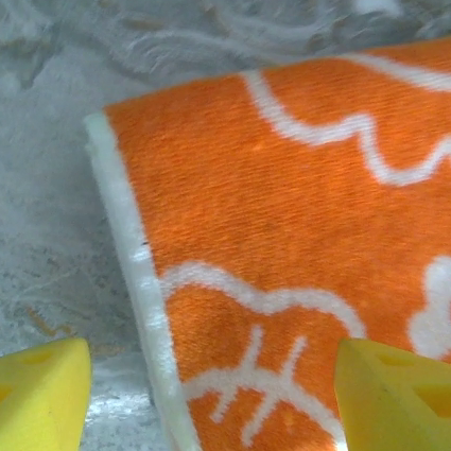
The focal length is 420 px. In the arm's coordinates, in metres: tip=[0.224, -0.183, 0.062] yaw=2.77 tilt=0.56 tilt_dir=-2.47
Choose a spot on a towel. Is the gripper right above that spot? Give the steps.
Towel: at (299, 207)
Where the gripper would land: (186, 333)
Error right in the image ≈ 0.037 m
Error up in the image ≈ 0.036 m
Image right, in the arm's axes = (cos(yaw), sin(yaw)) = (cos(2.77), sin(2.77)) = (-0.932, 0.363)
Image up, in the arm's axes = (-sin(yaw), cos(yaw)) = (-0.363, -0.932)
Move = error right × image right + error up × image up = 0.037 × (-0.932, 0.363) + 0.036 × (-0.363, -0.932) = (-0.048, -0.020) m
Goal = tip + move = (0.224, -0.183) + (-0.048, -0.020) = (0.176, -0.203) m
Length of the move = √((-0.048)² + (-0.020)²) = 0.052 m
Lined up (within 0.02 m)? 0.052 ≥ 0.02, so no
